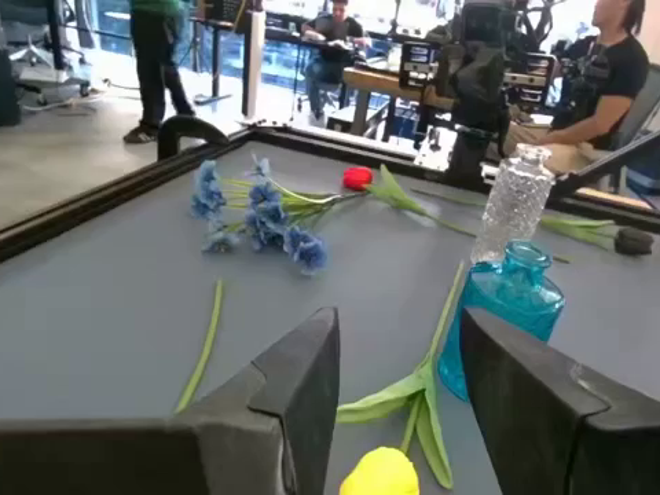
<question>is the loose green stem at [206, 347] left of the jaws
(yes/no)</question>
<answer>Yes</answer>
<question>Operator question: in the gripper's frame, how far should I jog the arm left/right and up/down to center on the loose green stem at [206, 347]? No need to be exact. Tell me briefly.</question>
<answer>Move the gripper 0.12 m left and 0.11 m down.</answer>
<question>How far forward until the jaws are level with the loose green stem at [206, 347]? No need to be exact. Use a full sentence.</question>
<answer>Along the gripper's pointing direction, the loose green stem at [206, 347] lies ahead of the fingertips by 0.17 m.</answer>
